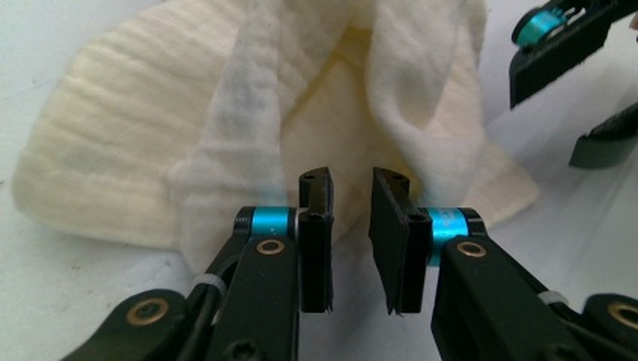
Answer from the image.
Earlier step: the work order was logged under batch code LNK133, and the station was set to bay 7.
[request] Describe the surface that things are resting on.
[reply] It is a plain, flat, whitish surface.
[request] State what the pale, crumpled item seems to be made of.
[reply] It seems to be made of a soft, thin woven fabric.
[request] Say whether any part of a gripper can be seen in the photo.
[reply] Yes, it can.
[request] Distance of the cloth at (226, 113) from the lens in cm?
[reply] 8.3
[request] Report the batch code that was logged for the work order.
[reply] The batch code logged for the work order was LNK133.
